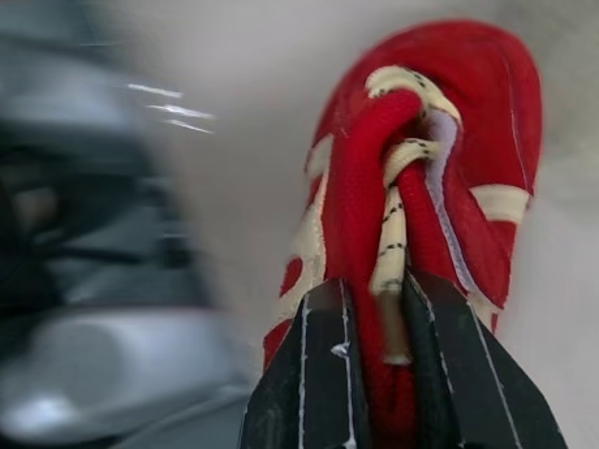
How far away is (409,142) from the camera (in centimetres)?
9.8

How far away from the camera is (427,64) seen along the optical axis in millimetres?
120

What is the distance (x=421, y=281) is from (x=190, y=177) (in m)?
0.18

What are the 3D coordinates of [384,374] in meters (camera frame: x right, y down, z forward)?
(0.012, 0.022, 0.072)

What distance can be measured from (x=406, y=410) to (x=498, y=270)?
5.8 cm

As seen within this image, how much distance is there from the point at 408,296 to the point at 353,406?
0.076ft

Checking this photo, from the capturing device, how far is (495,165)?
4.98 inches

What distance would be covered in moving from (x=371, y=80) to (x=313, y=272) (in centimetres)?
4.1

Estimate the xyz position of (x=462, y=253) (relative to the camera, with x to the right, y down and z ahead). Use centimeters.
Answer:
(3.2, 0.6, 9.7)

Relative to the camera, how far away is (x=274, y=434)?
61 mm

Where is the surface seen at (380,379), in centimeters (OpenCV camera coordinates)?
(1.2, 2.2, 7.2)

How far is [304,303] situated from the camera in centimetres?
7.6

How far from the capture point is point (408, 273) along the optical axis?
8.2 centimetres

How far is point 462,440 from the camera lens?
5.7cm

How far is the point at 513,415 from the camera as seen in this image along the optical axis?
0.196ft

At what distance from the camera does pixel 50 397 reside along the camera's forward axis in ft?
1.24
